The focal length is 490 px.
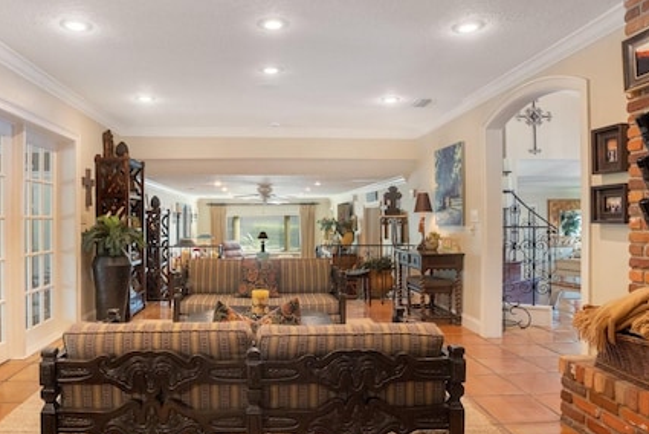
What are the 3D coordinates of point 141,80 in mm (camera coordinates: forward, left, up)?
(4194, 1635, 1214)

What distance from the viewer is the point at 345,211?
14409 millimetres

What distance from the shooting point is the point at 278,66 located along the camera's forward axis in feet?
12.8

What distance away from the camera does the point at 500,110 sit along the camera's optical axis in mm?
4550

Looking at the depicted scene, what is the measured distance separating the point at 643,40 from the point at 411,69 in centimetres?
168

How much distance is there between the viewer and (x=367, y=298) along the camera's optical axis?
691 cm

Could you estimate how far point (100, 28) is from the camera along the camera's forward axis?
3.02 meters

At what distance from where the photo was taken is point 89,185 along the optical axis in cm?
498

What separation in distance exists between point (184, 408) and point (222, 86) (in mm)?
3324

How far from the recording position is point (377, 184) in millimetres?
10503

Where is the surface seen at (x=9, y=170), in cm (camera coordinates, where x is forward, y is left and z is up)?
(370, 253, 37)

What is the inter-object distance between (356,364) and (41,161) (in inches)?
154

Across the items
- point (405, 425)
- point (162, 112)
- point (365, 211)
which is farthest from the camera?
point (365, 211)

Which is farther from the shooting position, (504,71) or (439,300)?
(439,300)

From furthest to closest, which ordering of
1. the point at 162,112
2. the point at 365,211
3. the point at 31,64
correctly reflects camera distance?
the point at 365,211
the point at 162,112
the point at 31,64

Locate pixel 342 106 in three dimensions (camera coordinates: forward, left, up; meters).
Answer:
(5.33, -0.18, 1.20)

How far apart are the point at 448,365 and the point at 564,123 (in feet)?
21.4

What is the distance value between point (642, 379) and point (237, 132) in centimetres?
517

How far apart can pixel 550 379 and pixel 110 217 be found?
4.20 m

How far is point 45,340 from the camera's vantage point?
4.33 metres

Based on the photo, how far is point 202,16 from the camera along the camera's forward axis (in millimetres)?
2890

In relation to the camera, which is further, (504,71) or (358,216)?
(358,216)

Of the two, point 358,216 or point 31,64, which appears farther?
point 358,216
